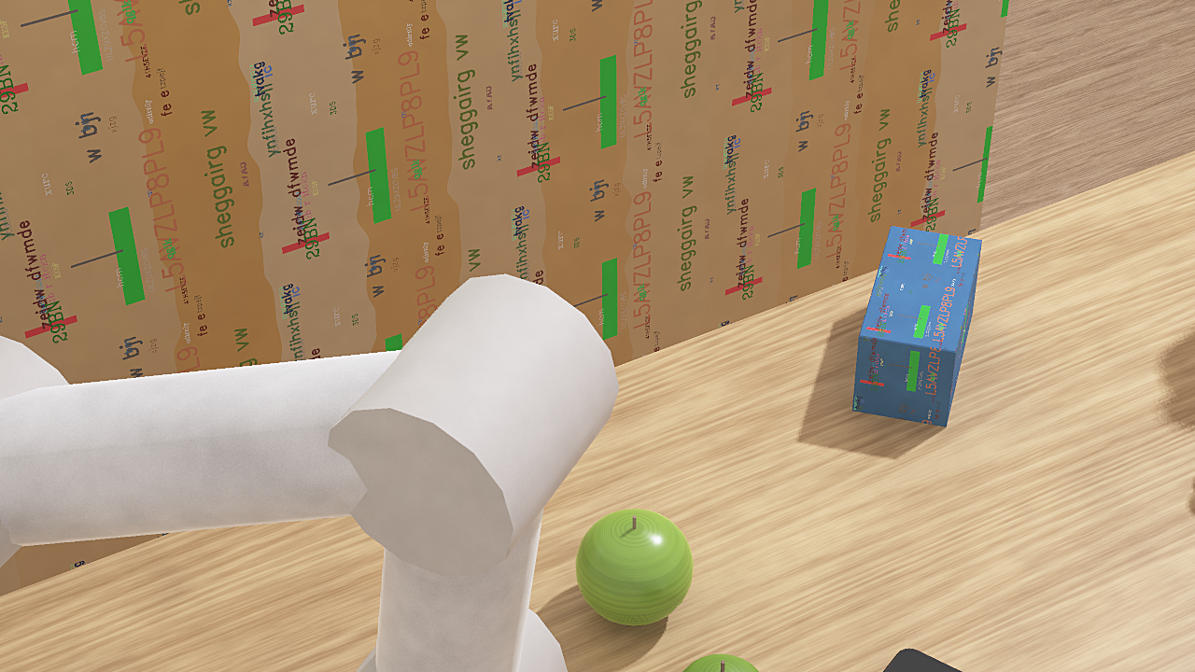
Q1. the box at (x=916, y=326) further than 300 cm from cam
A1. no

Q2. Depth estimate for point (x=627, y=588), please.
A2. 136 cm

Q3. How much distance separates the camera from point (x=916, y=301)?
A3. 154 cm

